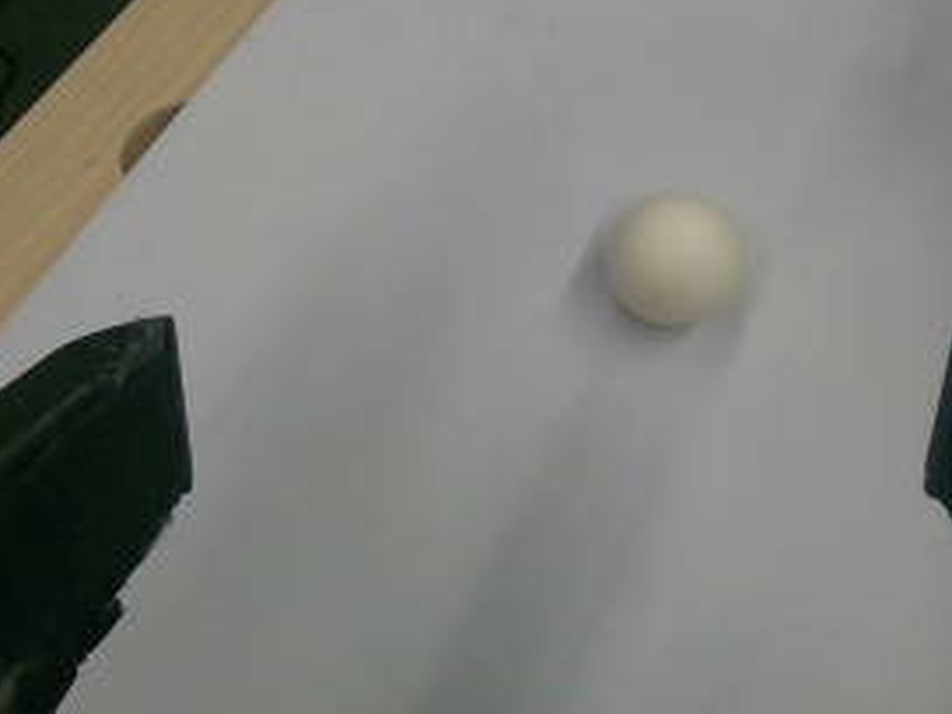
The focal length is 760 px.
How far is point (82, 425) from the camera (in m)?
0.066
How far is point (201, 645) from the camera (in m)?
0.216
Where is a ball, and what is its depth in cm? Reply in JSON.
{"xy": [670, 257], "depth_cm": 21.9}
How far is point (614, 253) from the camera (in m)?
0.230
